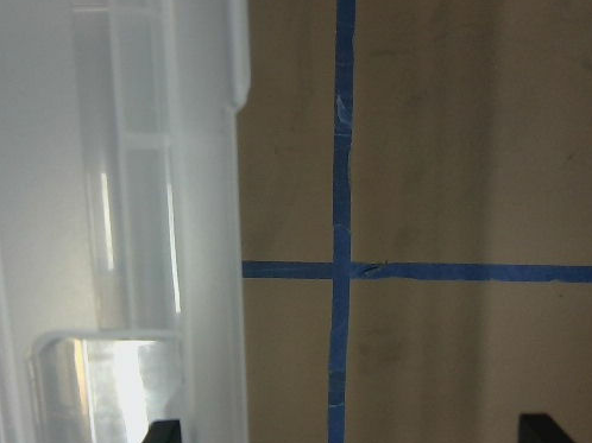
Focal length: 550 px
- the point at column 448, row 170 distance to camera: 30.1 cm.
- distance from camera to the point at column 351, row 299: 31.6 cm.
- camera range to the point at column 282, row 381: 32.7 cm.
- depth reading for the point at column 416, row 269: 31.2 cm.
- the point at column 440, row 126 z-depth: 29.7 cm.
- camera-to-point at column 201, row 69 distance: 28.9 cm.
